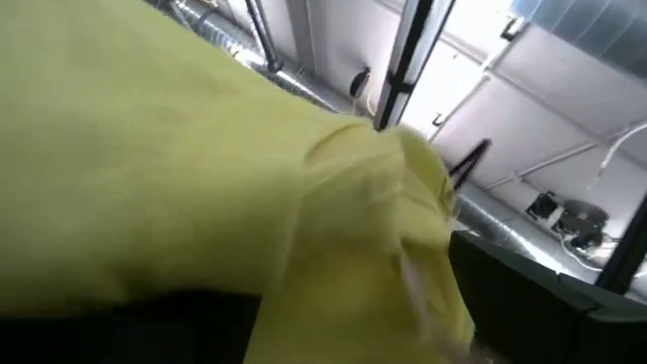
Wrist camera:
[request] how much further is the spot at <517, 236> than the spot at <564, 333> from the cam
Use inches. No need to be exact.
[reply] 121
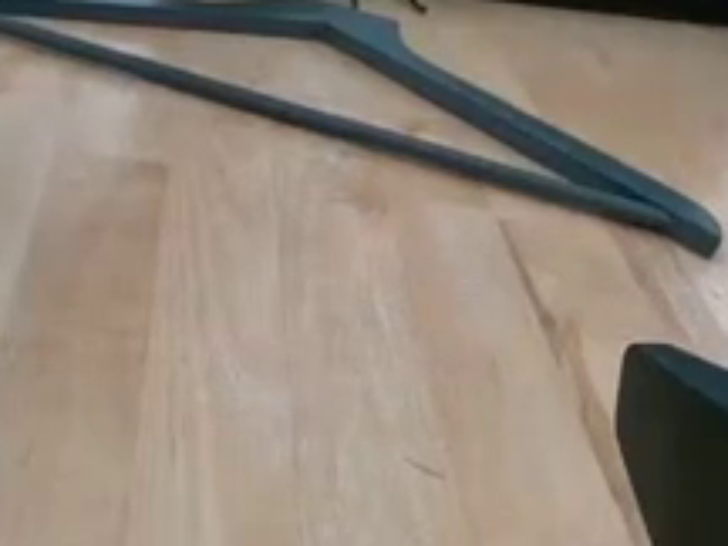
[request] how much further is the spot at <21, 106> than the spot at <89, 342> from the cam
Use inches. No need to be exact.
[reply] 5
